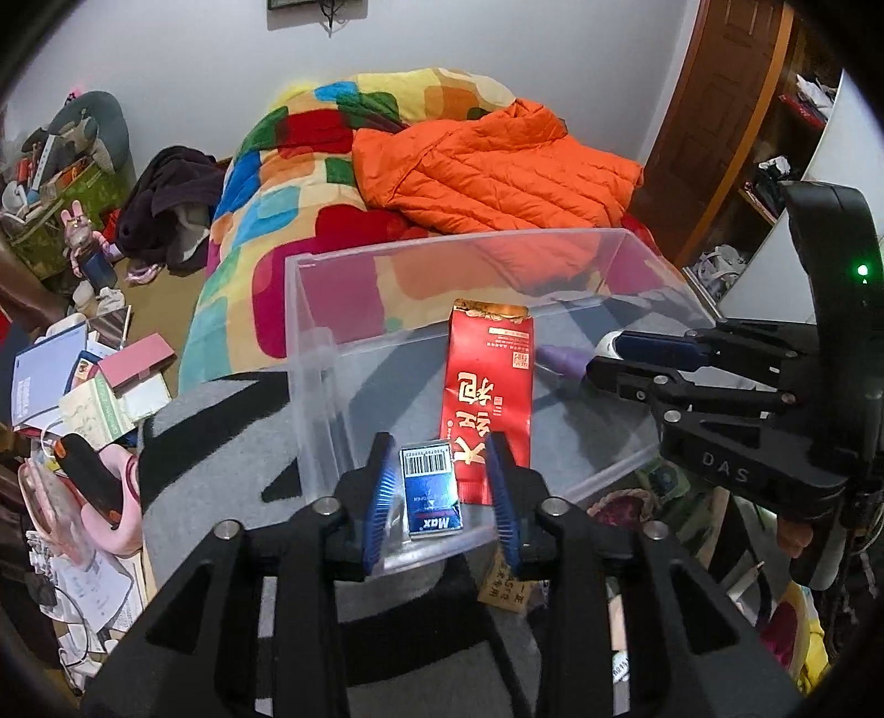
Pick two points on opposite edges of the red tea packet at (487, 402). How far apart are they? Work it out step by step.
Actual size ≈ 5.3 cm
Edge pixels: (443, 400), (531, 404)
Size in the image = √((531 - 443)² + (404 - 400)²) = 88 px
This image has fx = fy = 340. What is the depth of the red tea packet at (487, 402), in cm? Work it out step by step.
Distance = focal length × actual size / size in the image = 340 × 5.3 / 88 = 20.5 cm
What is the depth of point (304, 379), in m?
0.13
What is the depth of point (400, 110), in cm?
61.5
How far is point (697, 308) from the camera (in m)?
0.19
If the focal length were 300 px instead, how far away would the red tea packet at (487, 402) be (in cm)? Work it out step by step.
Distance = focal length × actual size / size in the image = 300 × 5.3 / 88 = 18.1 cm
